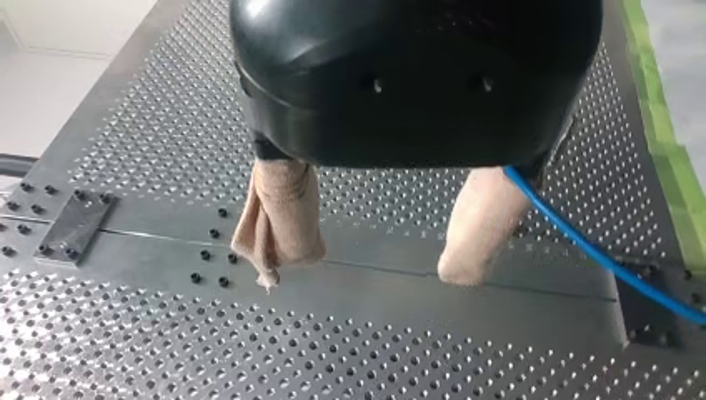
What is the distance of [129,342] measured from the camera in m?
0.493

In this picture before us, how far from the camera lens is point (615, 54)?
824mm

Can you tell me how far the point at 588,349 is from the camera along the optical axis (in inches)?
19.81

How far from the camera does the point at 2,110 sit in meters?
1.588

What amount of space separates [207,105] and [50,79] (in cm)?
134.5

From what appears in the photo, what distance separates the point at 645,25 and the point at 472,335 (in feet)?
2.299

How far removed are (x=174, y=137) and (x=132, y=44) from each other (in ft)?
0.782

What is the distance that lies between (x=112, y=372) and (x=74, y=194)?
0.237 m

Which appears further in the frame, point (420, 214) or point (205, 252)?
point (420, 214)

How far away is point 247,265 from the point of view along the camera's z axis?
55.1 cm

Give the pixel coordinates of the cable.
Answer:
[601, 260]

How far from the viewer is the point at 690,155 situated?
0.680 meters

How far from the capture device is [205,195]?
2.011 ft

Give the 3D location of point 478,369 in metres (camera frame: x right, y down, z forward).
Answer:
(0.115, 0.148, 0.489)

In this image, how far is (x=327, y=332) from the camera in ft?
1.658

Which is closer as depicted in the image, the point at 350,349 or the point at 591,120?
the point at 350,349

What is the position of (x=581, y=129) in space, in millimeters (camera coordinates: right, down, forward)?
(311, -121, 708)

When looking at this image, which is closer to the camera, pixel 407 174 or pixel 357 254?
pixel 357 254
